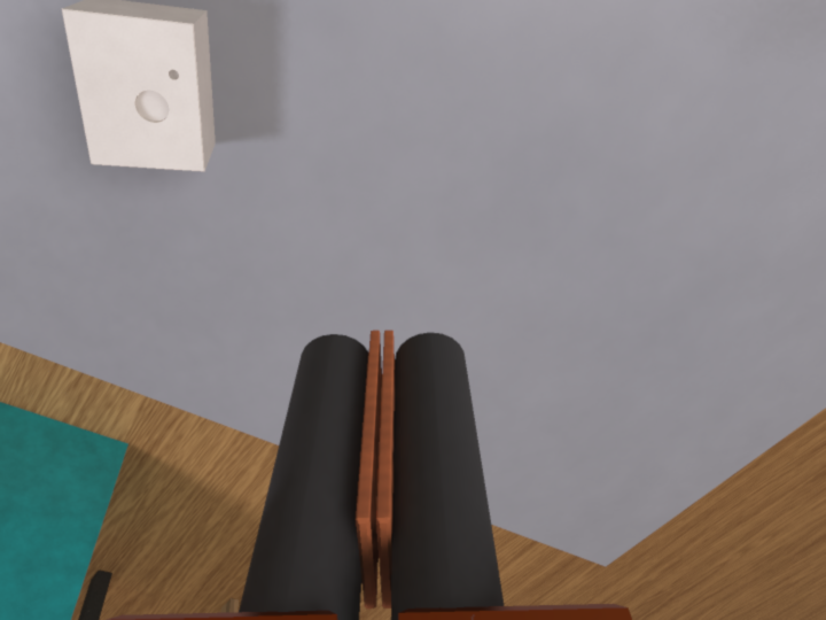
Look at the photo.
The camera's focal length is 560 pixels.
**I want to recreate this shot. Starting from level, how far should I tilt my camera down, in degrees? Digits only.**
54

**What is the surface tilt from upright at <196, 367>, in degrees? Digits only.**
90

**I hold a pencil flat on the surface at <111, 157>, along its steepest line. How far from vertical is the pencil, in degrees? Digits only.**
90

